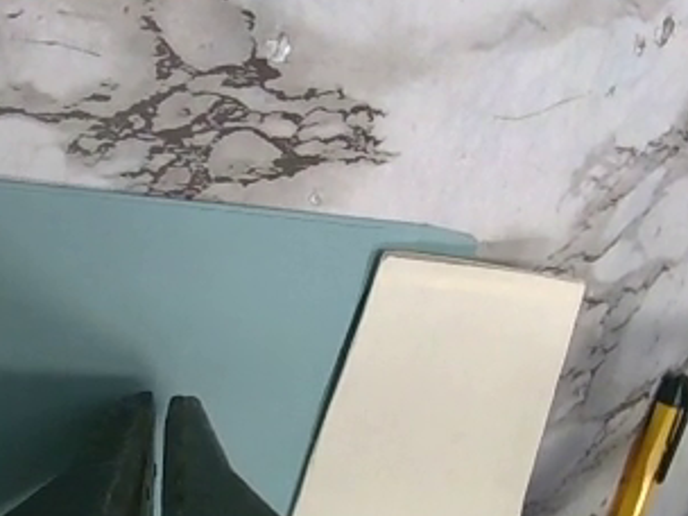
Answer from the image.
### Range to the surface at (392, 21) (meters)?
Roughly 0.165 metres.

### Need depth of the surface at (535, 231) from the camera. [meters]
Its depth is about 0.228 metres.

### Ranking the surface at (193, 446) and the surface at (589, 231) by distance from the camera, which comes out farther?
The surface at (589, 231) is more distant.

